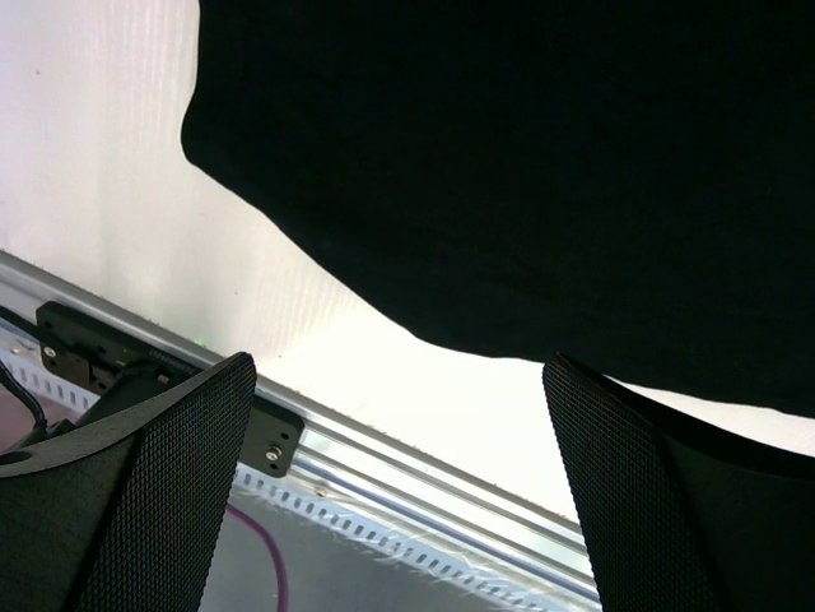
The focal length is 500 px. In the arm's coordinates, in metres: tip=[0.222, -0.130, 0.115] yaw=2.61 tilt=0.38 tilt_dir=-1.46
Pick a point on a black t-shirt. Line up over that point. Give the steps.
Black t-shirt: pixel (539, 179)
Where the gripper would land: (451, 231)
Gap right in the image ≈ 0.036 m
Gap up in the image ≈ 0.028 m
Image right, in the arm's axes = (cos(yaw), sin(yaw)) = (cos(2.61), sin(2.61)) = (-0.862, 0.507)
Image up, in the arm's axes = (-sin(yaw), cos(yaw)) = (-0.507, -0.862)
Move = gap right × image right + gap up × image up = 0.036 × (-0.862, 0.507) + 0.028 × (-0.507, -0.862) = (-0.045, -0.006) m
New position = tip + move = (0.222, -0.130) + (-0.045, -0.006) = (0.177, -0.136) m
Distance to move = √((-0.045)² + (-0.006)²) = 0.045 m
Lined up already (within 0.02 m)? 0.045 ≥ 0.02, so no
